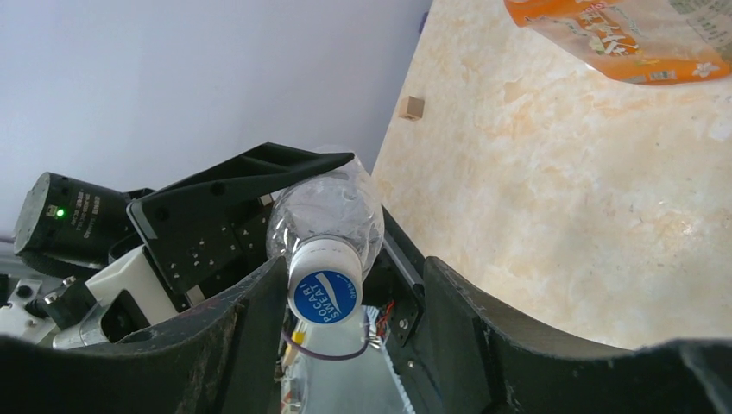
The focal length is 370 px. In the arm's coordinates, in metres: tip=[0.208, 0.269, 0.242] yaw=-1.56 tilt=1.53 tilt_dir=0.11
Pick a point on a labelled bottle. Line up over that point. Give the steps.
Labelled bottle: pixel (326, 222)
Going straight down, the gripper lands at: (356, 260)
Error right in the image ≈ -0.024 m
Error up in the image ≈ 0.030 m
Image right, in the arm's axes = (cos(yaw), sin(yaw)) = (cos(-1.56), sin(-1.56)) = (0.011, -1.000)
Image up, in the arm's axes = (-sin(yaw), cos(yaw)) = (1.000, 0.011)
Move = error right · image right + error up · image up = -0.024 · (0.011, -1.000) + 0.030 · (1.000, 0.011) = (0.030, 0.024) m
Target = tip + move = (0.208, 0.269) + (0.030, 0.024) = (0.238, 0.293) m
Distance to move = √(0.030² + 0.024²) = 0.038 m
Already lined up (within 0.02 m)? 0.038 ≥ 0.02, so no
